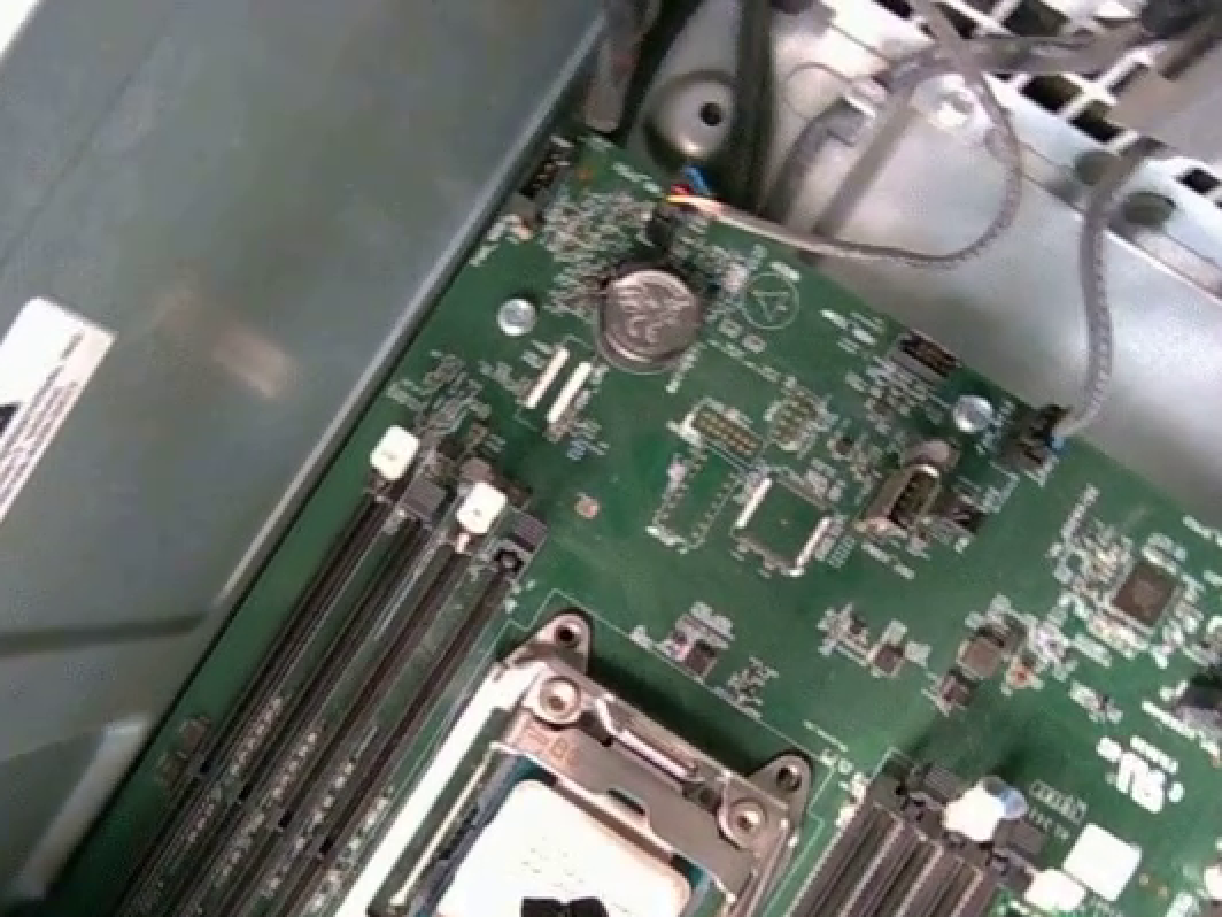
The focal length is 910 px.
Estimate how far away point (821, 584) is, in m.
0.20
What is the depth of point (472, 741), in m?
0.19
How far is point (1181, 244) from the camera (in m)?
0.21
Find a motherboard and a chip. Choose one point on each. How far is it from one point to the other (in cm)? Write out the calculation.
Motherboard: at (685, 603), depth ≈ 19.5 cm
Chip: at (1145, 596), depth ≈ 19.4 cm
Offset in the image plane ≈ 9.9 cm
Depth offset = 19.5 − 19.4 = 0.1 cm
Straight-line distance = √(offset in the image plane² + depth offset²) = √(9.9² + 0.1²) = 9.9 cm
